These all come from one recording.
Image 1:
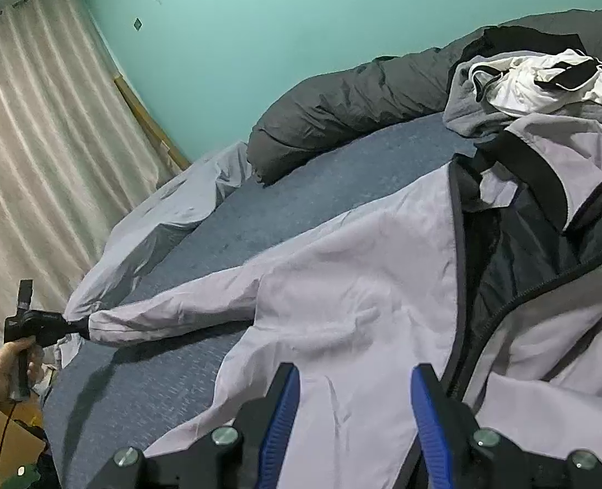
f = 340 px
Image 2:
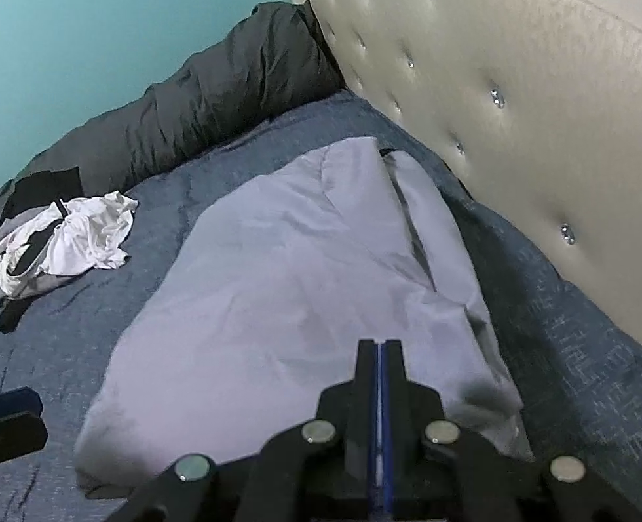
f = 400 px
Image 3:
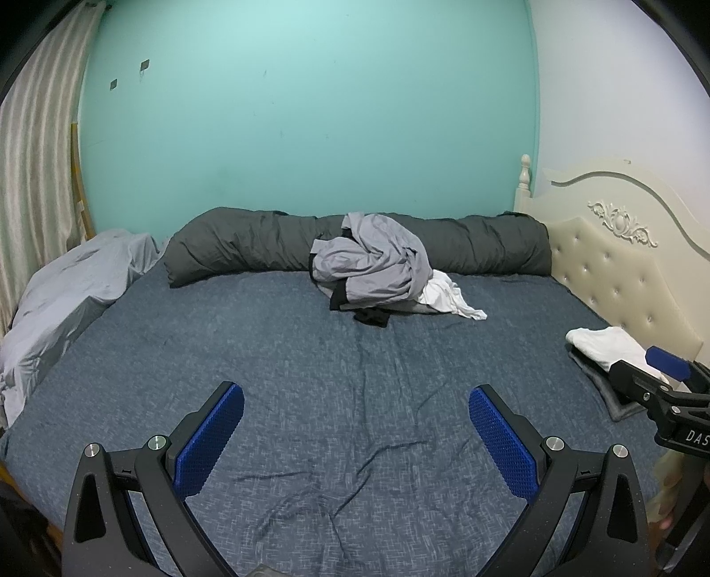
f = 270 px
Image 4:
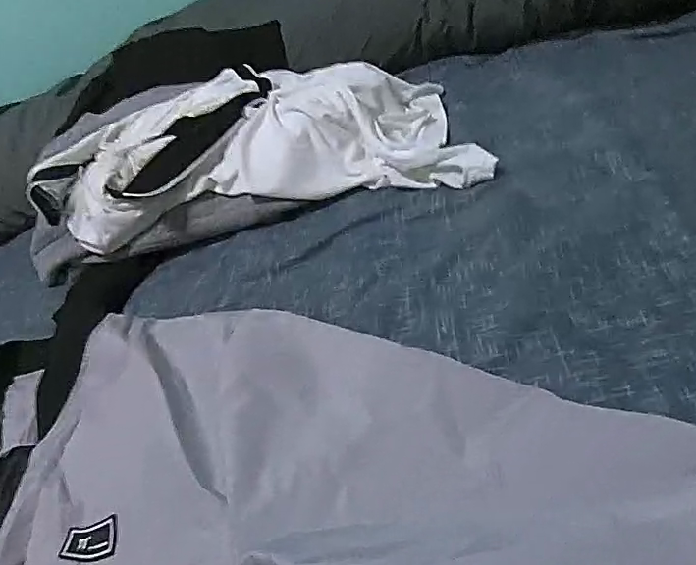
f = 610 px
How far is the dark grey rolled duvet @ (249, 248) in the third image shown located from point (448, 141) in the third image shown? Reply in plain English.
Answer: The straight-line distance between the dark grey rolled duvet @ (249, 248) in the third image shown and point (448, 141) in the third image shown is 102.4 centimetres.
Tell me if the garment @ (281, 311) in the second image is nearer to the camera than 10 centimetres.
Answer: no
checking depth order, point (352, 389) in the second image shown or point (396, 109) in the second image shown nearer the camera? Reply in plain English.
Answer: Point (352, 389) in the second image shown and point (396, 109) in the second image shown differ in depth, and the closer of them is point (352, 389) in the second image shown.
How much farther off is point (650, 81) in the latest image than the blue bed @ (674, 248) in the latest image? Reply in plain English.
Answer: The distance from the camera to point (650, 81) in the latest image minus the distance to the blue bed @ (674, 248) in the latest image comes out to 17.5 centimetres.
